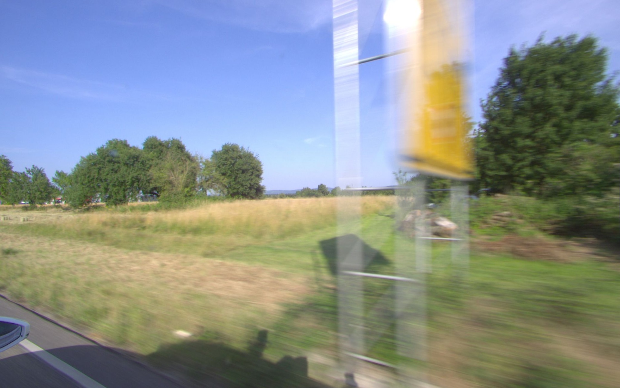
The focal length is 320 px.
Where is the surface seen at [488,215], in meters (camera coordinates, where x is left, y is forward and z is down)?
(-7.95, 14.18, 0.66)

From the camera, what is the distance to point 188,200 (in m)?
40.2

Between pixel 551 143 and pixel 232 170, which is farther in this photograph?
pixel 232 170

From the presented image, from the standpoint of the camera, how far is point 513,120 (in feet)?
53.0

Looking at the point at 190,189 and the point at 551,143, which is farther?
the point at 190,189

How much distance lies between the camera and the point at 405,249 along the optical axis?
10.0 m

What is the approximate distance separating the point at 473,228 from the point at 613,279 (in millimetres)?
6491

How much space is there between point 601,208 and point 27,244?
21.1 metres

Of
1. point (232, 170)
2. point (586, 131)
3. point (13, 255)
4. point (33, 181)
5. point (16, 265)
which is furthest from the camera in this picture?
point (33, 181)

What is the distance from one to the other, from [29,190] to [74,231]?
5188 cm

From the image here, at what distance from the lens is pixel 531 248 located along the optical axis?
8170mm

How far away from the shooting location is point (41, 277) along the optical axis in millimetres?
6761

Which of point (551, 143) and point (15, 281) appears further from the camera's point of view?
point (551, 143)

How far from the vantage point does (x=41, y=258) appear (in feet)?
27.7

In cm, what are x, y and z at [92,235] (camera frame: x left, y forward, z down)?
(966, 1406, 153)

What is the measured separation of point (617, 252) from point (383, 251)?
669 centimetres

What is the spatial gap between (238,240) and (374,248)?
4910 mm

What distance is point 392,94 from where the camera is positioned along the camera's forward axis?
2.35 m

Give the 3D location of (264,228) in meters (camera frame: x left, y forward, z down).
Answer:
(1.79, 12.44, 1.06)

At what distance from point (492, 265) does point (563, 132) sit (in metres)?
11.4

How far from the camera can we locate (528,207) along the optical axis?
13620 millimetres

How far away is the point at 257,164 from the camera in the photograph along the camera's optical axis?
5008 centimetres

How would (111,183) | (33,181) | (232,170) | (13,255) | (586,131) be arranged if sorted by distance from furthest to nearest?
(33,181)
(232,170)
(111,183)
(586,131)
(13,255)
